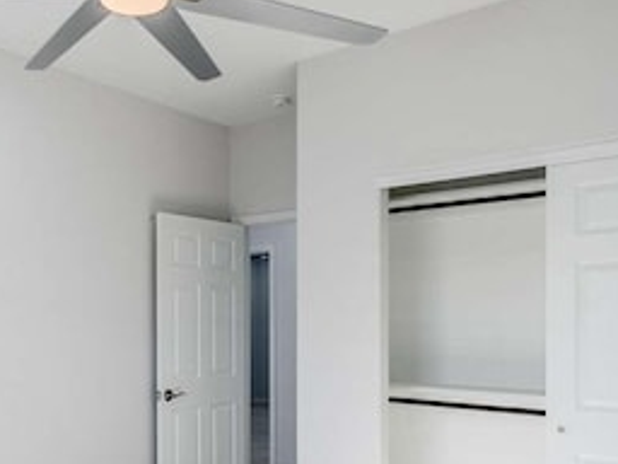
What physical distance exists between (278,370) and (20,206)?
3.58 meters

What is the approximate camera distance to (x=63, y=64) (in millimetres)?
3813

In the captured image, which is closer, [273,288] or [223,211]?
[223,211]

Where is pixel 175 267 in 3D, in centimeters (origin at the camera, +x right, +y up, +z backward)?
(-85, -22, -444)

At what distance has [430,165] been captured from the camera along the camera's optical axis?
141 inches

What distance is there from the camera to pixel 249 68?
402 cm

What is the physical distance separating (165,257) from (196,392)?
0.91 metres

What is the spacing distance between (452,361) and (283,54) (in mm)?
1978

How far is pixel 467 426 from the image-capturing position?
13.4ft

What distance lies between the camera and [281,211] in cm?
486

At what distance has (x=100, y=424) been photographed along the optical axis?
3.91m

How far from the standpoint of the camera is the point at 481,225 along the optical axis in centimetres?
429

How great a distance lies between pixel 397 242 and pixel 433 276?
12.1 inches

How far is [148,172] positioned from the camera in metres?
4.43

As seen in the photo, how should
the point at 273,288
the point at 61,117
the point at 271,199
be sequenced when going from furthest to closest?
the point at 273,288 → the point at 271,199 → the point at 61,117

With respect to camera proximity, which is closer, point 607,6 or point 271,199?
point 607,6

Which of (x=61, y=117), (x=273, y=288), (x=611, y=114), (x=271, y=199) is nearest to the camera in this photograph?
(x=611, y=114)

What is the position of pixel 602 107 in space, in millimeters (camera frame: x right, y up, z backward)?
(1135, 470, -3232)

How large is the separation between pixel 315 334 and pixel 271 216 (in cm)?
135

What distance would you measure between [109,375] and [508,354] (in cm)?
226

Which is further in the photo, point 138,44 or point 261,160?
point 261,160

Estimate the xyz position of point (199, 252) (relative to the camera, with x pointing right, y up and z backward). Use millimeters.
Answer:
(-731, -138, -4640)

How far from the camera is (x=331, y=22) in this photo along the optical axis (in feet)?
6.89
